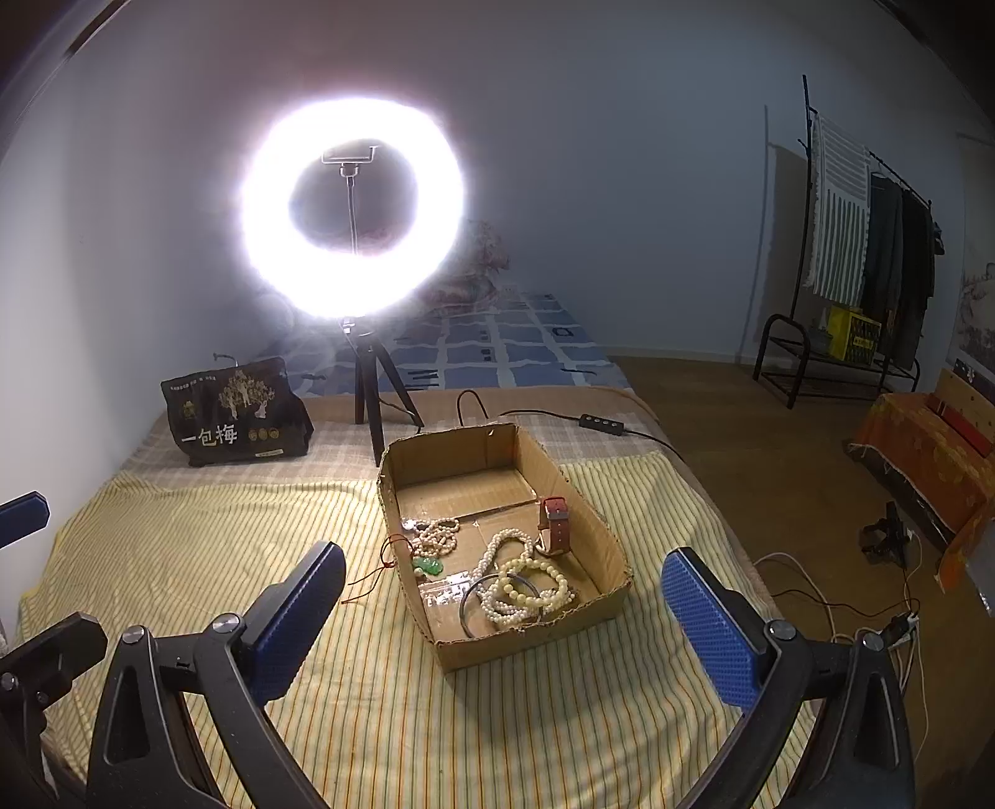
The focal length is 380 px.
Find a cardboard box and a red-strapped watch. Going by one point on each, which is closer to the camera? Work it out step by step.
Cardboard box: at (489, 476), depth ≈ 47.4 cm
Red-strapped watch: at (554, 518), depth ≈ 34.0 cm
Compare the depths: 34.0 < 47.4
Answer: red-strapped watch
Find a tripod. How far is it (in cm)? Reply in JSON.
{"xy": [371, 352], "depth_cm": 49.3}
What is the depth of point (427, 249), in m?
0.419
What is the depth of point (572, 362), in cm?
88.8
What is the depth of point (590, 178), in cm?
142.4
